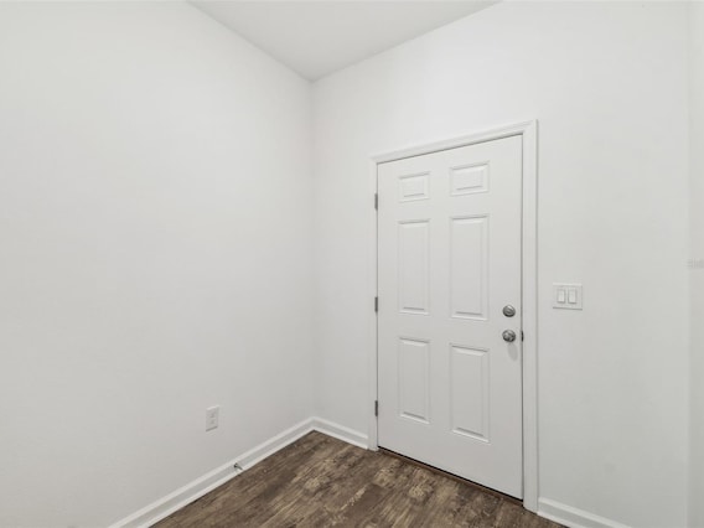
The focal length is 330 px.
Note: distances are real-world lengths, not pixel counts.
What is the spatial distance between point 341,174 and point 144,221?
1448mm

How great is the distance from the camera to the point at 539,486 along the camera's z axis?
180cm

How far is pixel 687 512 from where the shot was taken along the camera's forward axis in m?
1.52

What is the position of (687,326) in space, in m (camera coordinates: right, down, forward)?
(1.47, 0.28, 1.52)

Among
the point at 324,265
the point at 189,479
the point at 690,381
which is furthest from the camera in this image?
the point at 324,265

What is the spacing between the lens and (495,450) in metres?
1.93

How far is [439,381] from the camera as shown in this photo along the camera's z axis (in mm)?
2137

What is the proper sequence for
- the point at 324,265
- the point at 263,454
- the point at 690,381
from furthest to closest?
the point at 324,265, the point at 263,454, the point at 690,381

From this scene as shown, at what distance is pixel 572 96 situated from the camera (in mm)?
1746

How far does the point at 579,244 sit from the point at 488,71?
44.3 inches

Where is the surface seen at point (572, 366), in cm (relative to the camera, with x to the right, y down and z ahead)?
(112, 53, 174)

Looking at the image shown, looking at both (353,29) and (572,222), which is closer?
(572,222)

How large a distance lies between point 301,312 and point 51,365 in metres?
1.56

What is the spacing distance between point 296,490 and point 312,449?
0.45m

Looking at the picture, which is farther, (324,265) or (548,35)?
(324,265)

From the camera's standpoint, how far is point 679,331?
153cm

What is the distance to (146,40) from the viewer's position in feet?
5.41

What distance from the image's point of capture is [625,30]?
5.34ft

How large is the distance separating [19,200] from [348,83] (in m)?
2.16

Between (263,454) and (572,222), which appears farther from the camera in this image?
(263,454)

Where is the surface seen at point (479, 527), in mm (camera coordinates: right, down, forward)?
(629, 1320, 1667)

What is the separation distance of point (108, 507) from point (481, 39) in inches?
126

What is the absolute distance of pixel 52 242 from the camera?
1.33 metres
